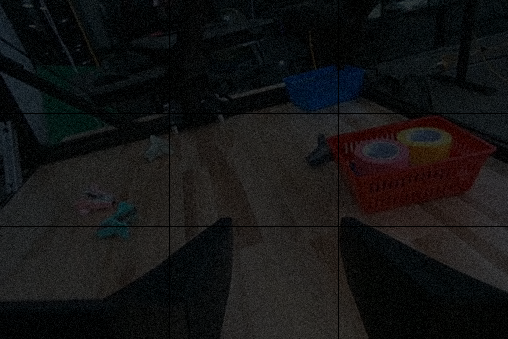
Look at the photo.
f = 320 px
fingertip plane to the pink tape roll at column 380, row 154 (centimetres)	26.0
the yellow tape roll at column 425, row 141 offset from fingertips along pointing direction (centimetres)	25.8
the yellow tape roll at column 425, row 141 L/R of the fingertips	right
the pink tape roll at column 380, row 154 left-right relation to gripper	right
